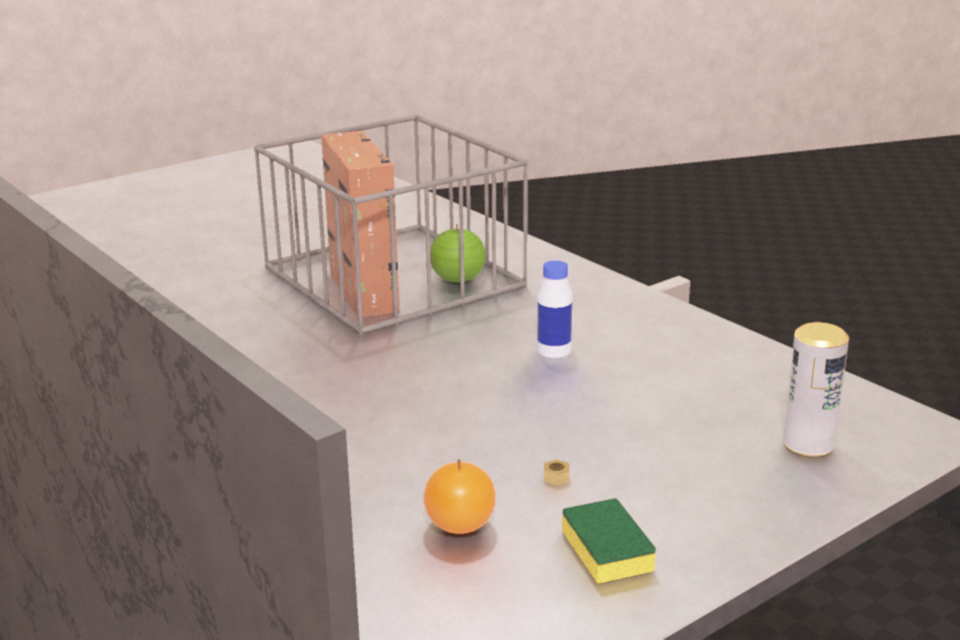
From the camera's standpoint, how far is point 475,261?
65.64 inches

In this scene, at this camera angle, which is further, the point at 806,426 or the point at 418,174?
the point at 418,174

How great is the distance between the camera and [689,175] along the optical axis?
15.589 ft

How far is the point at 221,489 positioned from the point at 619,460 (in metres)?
0.535

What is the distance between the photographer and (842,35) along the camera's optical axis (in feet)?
15.955

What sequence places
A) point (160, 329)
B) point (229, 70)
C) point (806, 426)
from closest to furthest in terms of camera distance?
point (160, 329), point (806, 426), point (229, 70)

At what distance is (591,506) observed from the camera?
1.146 m

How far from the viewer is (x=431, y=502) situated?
1131 mm

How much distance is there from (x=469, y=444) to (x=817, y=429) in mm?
363

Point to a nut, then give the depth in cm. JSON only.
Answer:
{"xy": [556, 472], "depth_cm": 122.5}

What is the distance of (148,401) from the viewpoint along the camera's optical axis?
3.019 ft

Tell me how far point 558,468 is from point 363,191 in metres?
0.479

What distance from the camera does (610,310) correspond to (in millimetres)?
1610

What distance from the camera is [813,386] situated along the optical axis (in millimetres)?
1234

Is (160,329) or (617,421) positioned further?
(617,421)

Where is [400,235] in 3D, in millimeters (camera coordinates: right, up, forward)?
(-122, 130, 1869)

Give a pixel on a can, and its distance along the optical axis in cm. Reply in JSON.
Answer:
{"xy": [815, 389], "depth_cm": 123.5}

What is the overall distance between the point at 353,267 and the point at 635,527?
606 mm

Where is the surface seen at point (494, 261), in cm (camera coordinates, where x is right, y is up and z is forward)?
(1.9, 7.9, 163.4)
